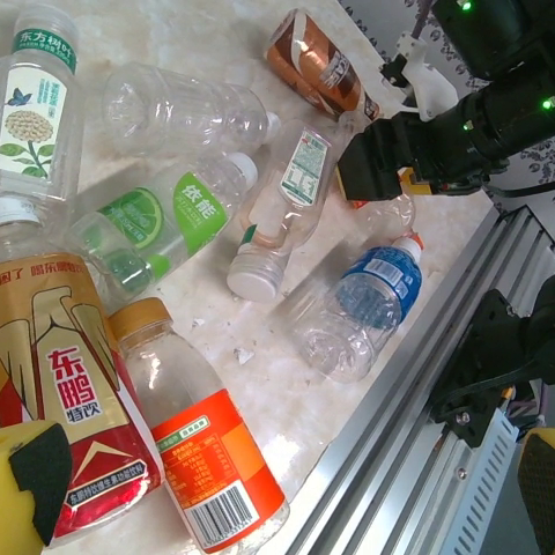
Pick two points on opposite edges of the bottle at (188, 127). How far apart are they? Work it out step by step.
Physical size ~ 5.5 cm
Endpoints: (183, 153), (198, 79)
Apparent size = sqrt((198 - 183)**2 + (153 - 79)**2) = 76 px
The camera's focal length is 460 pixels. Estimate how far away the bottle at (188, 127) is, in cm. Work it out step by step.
Distance from the camera = focal length * physical size / apparent size = 460 * 5.5 / 76 = 33.3 cm
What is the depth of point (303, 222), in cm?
36.5
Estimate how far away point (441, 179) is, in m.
0.376
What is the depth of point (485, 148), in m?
0.342
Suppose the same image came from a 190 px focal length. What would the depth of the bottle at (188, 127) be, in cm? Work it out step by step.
Distance from the camera = focal length * physical size / apparent size = 190 * 5.5 / 76 = 13.8 cm
